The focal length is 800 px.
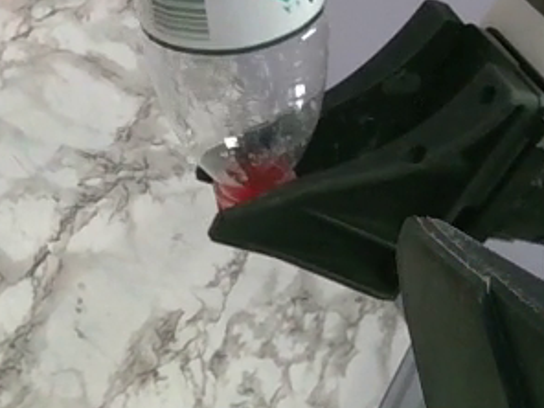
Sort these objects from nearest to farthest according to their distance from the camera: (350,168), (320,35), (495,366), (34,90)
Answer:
(495,366) < (320,35) < (350,168) < (34,90)

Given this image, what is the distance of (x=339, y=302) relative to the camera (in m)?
0.837

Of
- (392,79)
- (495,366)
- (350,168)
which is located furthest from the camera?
(392,79)

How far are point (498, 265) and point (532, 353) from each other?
0.082ft

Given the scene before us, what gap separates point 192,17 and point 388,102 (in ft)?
0.408

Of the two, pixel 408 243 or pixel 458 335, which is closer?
pixel 458 335

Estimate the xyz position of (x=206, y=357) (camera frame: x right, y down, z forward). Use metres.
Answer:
(-0.054, 0.123, 0.653)

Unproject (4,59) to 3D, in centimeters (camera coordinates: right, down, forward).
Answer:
(-21.4, -11.5, 61.5)

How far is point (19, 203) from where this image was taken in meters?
0.568

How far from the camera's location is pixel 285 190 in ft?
0.994

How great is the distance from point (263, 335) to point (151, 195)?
0.160 metres

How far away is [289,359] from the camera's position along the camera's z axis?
0.733 m

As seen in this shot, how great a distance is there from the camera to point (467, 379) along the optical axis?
0.391 feet

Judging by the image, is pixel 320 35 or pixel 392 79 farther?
pixel 392 79

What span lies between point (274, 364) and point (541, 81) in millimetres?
458

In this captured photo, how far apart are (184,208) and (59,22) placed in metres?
0.199

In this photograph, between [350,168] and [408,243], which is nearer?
[408,243]

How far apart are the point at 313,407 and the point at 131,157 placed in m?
0.275

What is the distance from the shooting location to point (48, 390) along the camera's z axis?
0.525m

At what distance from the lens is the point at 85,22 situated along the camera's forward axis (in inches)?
28.07

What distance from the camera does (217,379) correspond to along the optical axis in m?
0.653

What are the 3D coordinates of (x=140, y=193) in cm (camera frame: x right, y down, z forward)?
(-11.3, -0.9, 67.4)

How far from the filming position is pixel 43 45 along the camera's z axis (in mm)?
657
